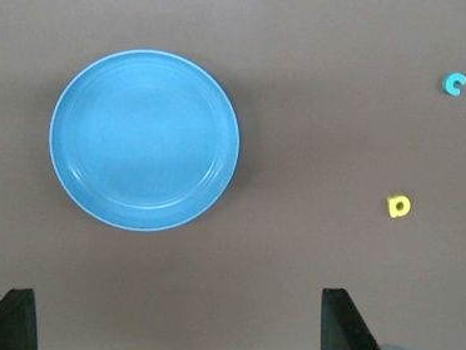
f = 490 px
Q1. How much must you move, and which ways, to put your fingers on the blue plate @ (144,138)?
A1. 6.2 centimeters to the left; 0.5 centimeters up; 36.7 centimeters forward.

